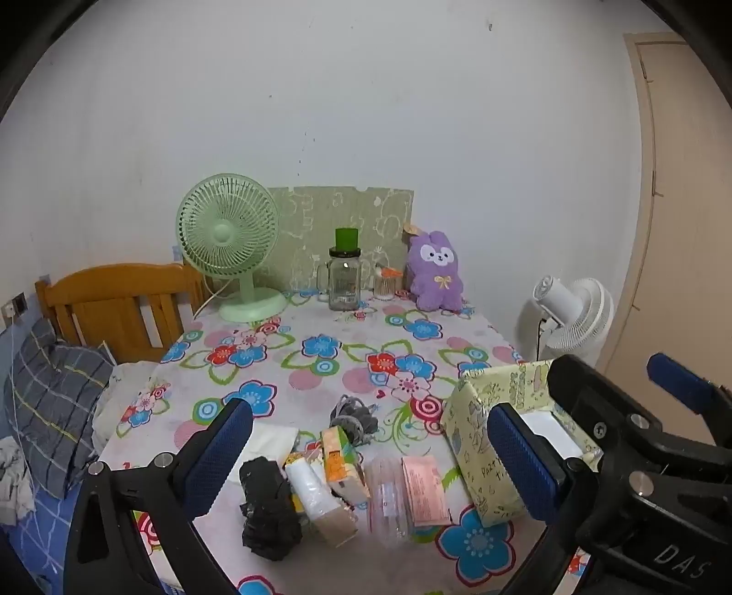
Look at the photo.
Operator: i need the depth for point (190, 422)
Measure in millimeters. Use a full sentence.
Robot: Along the camera's viewing axis, point (190, 422) is 322mm out.
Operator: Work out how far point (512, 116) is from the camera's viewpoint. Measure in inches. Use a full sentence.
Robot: The z-distance from the camera to point (512, 116) is 23.6in.
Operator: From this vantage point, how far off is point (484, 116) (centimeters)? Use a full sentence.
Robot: The depth of point (484, 116) is 60.0cm.
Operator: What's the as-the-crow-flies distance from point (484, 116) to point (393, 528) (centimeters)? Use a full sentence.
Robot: The distance of point (484, 116) from point (393, 528) is about 92.2cm.
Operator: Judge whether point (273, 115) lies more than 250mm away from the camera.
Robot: Yep.
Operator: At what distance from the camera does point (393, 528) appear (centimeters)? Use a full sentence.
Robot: The distance between the lens and point (393, 528) is 21.0cm.
